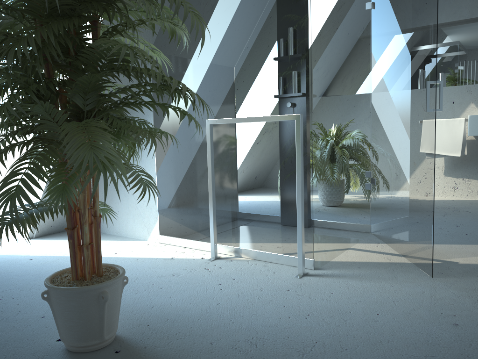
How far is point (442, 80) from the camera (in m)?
4.588
